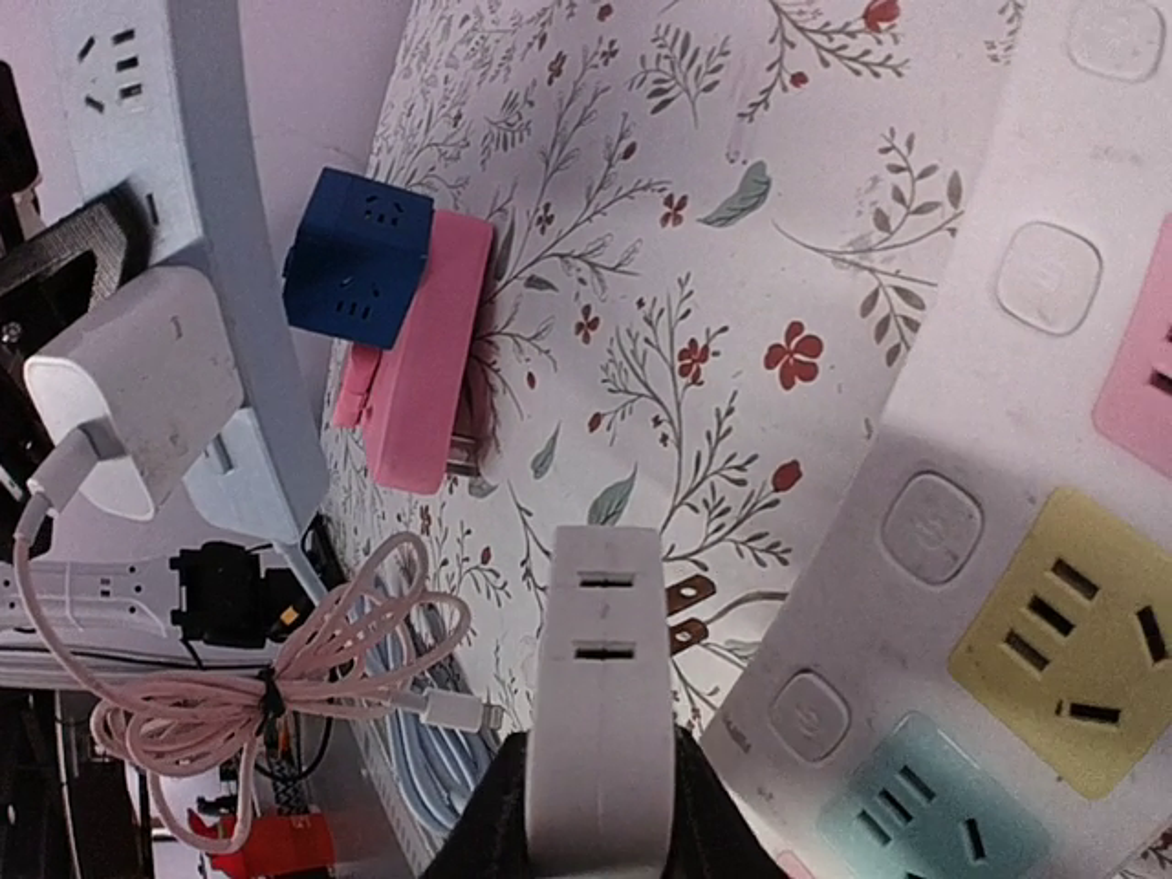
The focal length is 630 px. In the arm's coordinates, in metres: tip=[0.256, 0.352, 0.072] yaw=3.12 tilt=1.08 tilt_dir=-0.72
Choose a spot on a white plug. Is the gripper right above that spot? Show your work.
White plug: pixel (601, 641)
Spot straight below the gripper: (743, 713)
Error right in the image: about 0.015 m (measured parallel to the ground, though from here the point appears left of the landing spot)
Error up in the image: about 0.022 m
Image right, in the arm's axes = (cos(yaw), sin(yaw)) = (cos(3.12), sin(3.12)) = (-1.000, 0.022)
Image up, in the arm's axes = (-sin(yaw), cos(yaw)) = (-0.022, -1.000)
Move = error right * image right + error up * image up = 0.015 * (-1.000, 0.022) + 0.022 * (-0.022, -1.000) = (-0.015, -0.022) m
New position = tip + move = (0.256, 0.352) + (-0.015, -0.022) = (0.241, 0.330) m
Length of the move = sqrt((-0.015)^2 + (-0.022)^2) = 0.027 m
Lined up (within 0.02 m)? 0.027 >= 0.02, so no
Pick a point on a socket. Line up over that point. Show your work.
Socket: pixel (953, 330)
Spot straight below the gripper: (743, 713)
Error right in the image: about 0.049 m
Error up in the image: about 0.064 m
Image right, in the arm's axes = (cos(yaw), sin(yaw)) = (cos(3.12), sin(3.12)) = (-1.000, 0.022)
Image up, in the arm's axes = (-sin(yaw), cos(yaw)) = (-0.022, -1.000)
Move = error right * image right + error up * image up = 0.049 * (-1.000, 0.022) + 0.064 * (-0.022, -1.000) = (-0.050, -0.063) m
New position = tip + move = (0.256, 0.352) + (-0.050, -0.063) = (0.206, 0.289) m
Length of the move = sqrt((-0.050)^2 + (-0.063)^2) = 0.080 m
Lined up already (within 0.02 m)? 0.080 >= 0.02, so no
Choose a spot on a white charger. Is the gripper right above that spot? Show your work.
White charger: pixel (138, 378)
Spot straight below the gripper: (743, 713)
Error right in the image: about -0.047 m
Error up in the image: about 0.066 m
Image right, in the arm's axes = (cos(yaw), sin(yaw)) = (cos(3.12), sin(3.12)) = (-1.000, 0.022)
Image up, in the arm's axes = (-sin(yaw), cos(yaw)) = (-0.022, -1.000)
Move = error right * image right + error up * image up = -0.047 * (-1.000, 0.022) + 0.066 * (-0.022, -1.000) = (0.046, -0.067) m
New position = tip + move = (0.256, 0.352) + (0.046, -0.067) = (0.302, 0.285) m
Length of the move = sqrt(0.046^2 + (-0.067)^2) = 0.081 m
Lined up (within 0.02 m)? 0.081 >= 0.02, so no
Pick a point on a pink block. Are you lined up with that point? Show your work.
Pink block: pixel (431, 348)
Spot straight below the gripper: (743, 713)
Error right in the image: about -0.169 m
Error up in the image: about 0.120 m
Image right, in the arm's axes = (cos(yaw), sin(yaw)) = (cos(3.12), sin(3.12)) = (-1.000, 0.022)
Image up, in the arm's axes = (-sin(yaw), cos(yaw)) = (-0.022, -1.000)
Move = error right * image right + error up * image up = -0.169 * (-1.000, 0.022) + 0.120 * (-0.022, -1.000) = (0.166, -0.124) m
New position = tip + move = (0.256, 0.352) + (0.166, -0.124) = (0.422, 0.228) m
Length of the move = sqrt(0.166^2 + (-0.124)^2) = 0.207 m
Lined up (within 0.02 m)? 0.207 >= 0.02, so no
